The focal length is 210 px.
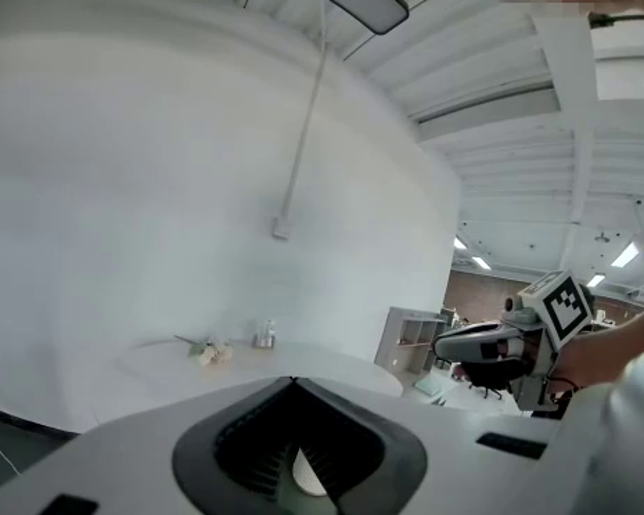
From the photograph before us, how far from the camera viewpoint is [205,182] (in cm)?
82.0

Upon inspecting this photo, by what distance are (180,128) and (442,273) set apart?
2516mm

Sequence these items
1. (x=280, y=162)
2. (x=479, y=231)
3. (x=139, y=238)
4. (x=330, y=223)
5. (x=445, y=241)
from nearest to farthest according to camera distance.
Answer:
(x=139, y=238), (x=280, y=162), (x=330, y=223), (x=445, y=241), (x=479, y=231)

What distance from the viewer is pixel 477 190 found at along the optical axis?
8.294ft

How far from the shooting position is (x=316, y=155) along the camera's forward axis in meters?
1.14

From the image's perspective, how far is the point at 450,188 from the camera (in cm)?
218.9

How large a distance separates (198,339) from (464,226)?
16.200 feet

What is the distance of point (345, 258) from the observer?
4.289ft

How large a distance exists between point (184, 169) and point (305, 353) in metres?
1.05

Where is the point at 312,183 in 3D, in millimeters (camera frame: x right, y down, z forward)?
(-49, -412, 1133)

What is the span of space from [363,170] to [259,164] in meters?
0.71

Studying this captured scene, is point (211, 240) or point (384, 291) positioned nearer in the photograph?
point (211, 240)

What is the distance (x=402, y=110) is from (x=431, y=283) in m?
1.64

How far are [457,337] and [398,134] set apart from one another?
5.900ft

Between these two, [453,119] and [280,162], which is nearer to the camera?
[280,162]

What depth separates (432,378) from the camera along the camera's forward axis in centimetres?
180.0

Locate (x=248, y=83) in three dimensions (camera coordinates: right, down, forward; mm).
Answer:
(-354, -913, 881)

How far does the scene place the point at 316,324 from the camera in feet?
3.97

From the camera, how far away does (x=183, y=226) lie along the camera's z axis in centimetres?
77.9

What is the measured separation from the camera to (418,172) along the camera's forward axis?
1.76m

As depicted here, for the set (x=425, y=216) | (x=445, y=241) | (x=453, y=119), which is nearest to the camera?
(x=453, y=119)

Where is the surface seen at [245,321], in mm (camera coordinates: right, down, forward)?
(-377, 320, 961)

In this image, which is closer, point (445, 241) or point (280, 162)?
point (280, 162)
